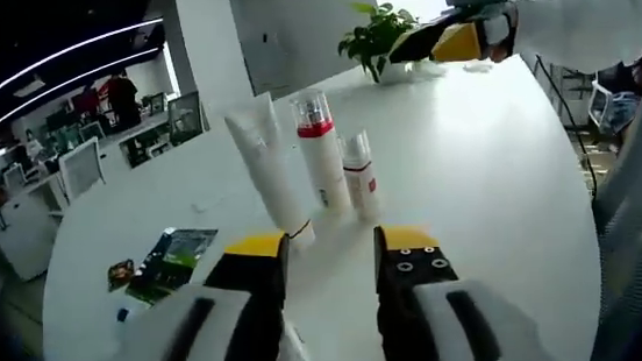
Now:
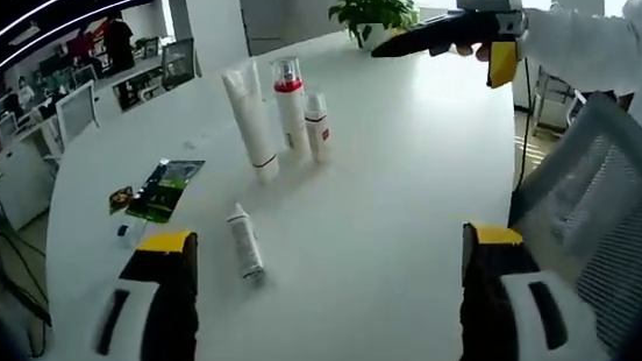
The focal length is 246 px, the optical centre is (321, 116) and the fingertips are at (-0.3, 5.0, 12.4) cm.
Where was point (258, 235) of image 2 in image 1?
[302, 336]
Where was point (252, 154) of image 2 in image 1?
[278, 220]
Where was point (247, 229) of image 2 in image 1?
[287, 332]
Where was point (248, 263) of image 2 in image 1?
out of view
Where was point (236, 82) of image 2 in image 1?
[246, 125]
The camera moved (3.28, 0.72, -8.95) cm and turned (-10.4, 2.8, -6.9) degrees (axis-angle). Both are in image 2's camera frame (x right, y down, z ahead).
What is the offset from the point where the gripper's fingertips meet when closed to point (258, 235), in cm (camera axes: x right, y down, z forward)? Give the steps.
Same point in image 1: (302, 336)
Lens distortion: too large to triangulate
Depth by eye ≈ 27.8 cm
Right of the camera ≈ -8.1 cm
Down from the camera ≈ 15.0 cm
Offset = (right, down, depth) - fingertips = (-8.1, 15.0, 27.8) - (-0.3, 5.0, 12.4) = (-7.8, 10.0, 15.4) cm
Would the fingertips close on that exact spot? no
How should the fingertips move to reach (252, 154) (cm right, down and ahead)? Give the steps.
Same point in image 1: (278, 220)
Lens distortion: too large to triangulate
Depth by eye ≈ 34.9 cm
Right of the camera ≈ -10.1 cm
Down from the camera ≈ 5.5 cm
Offset = (right, down, depth) - fingertips = (-10.1, 5.5, 34.9) - (-0.3, 5.0, 12.4) = (-9.8, 0.5, 22.5) cm
Would the fingertips close on that exact spot? no
